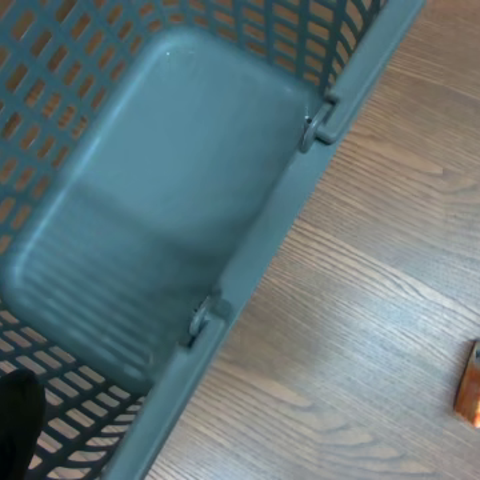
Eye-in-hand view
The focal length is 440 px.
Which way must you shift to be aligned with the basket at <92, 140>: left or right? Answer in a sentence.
Relative to the gripper, the basket at <92, 140> is on the left.
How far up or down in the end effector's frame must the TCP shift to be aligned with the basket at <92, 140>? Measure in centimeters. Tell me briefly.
Go 4cm down.
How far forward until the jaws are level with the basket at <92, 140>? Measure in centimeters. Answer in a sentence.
The approach-axis offset between the TCP and the basket at <92, 140> is 40cm.
